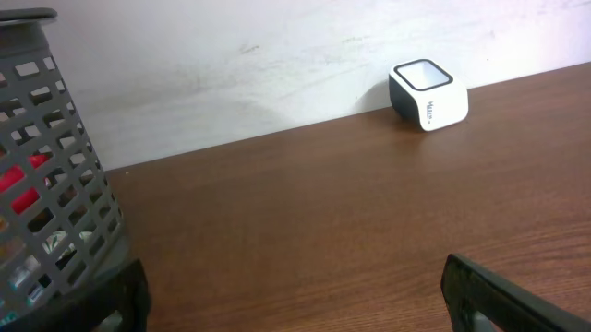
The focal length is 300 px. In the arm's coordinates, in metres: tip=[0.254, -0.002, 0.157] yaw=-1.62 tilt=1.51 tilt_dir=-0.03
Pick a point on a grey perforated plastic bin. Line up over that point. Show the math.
Grey perforated plastic bin: pixel (62, 238)
Spot straight below the gripper: below the picture
Offset right in the picture ≈ -0.248 m
Offset up in the picture ≈ 0.146 m
Picture right, in the arm's axes = (cos(yaw), sin(yaw)) = (cos(-1.62), sin(-1.62)) = (-0.049, -0.999)
Picture up, in the arm's axes = (-sin(yaw), cos(yaw)) = (0.999, -0.049)
Move = offset right × picture right + offset up × picture up = -0.248 × (-0.049, -0.999) + 0.146 × (0.999, -0.049) = (0.158, 0.241) m
New position = tip + move = (0.254, -0.002) + (0.158, 0.241) = (0.412, 0.239) m
Distance to move = √(0.158² + 0.241²) = 0.288 m
Lined up before the move (within 0.02 m)? 0.288 ≥ 0.02, so no
